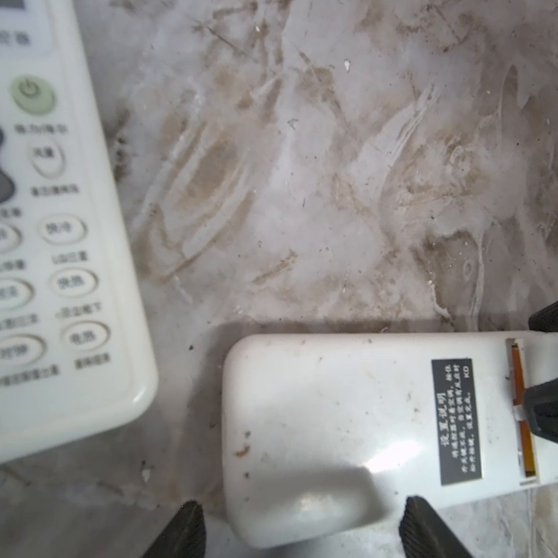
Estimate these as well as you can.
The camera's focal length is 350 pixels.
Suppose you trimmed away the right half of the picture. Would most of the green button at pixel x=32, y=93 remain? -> yes
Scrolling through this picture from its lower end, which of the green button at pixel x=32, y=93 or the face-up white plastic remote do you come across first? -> the face-up white plastic remote
